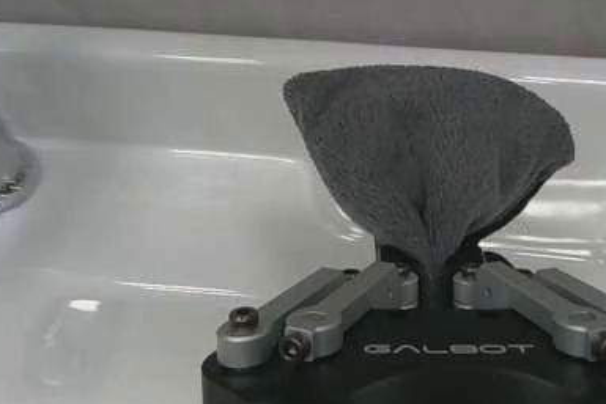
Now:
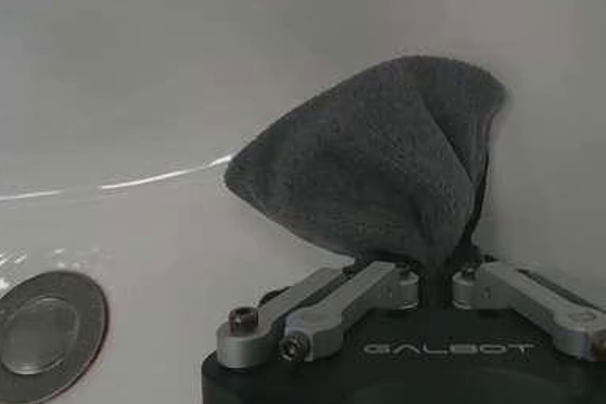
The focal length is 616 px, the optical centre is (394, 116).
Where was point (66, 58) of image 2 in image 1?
[36, 342]
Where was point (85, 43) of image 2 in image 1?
[54, 335]
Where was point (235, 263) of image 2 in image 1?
out of view
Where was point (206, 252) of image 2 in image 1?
out of view
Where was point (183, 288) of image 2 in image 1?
out of view
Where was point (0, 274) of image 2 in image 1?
out of view
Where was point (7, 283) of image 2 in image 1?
out of view
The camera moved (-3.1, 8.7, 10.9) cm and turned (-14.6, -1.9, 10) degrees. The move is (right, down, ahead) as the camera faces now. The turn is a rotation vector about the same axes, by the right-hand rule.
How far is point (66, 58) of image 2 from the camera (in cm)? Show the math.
In image 1: (36, 342)
Lens distortion: small
Corrected for the turn = (36, 342) rotated by (14.6, 1.9, -10) degrees = (113, 225)
Shift in y = 225 - 58 = 167 px
Pixels from centre = 225 - 116 = 109 px
Depth = (focal length * move down - pixels from centre * move ahead) / shift = (616 * 8.7 - 109 * 10.9) / 167 = (5359.2 - 1188.1) / 167 = 4171.1 / 167 = 25.0 cm
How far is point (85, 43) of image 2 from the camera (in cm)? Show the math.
In image 1: (54, 335)
Lens distortion: small
Corrected for the turn = (54, 335) rotated by (14.6, 1.9, -10) degrees = (127, 217)
Shift in y = 217 - 43 = 174 px
Pixels from centre = 217 - 116 = 101 px
Depth = (focal length * move down - pixels from centre * move ahead) / shift = (616 * 8.7 - 101 * 10.9) / 174 = (5359.2 - 1100.9) / 174 = 4258.3 / 174 = 24.5 cm
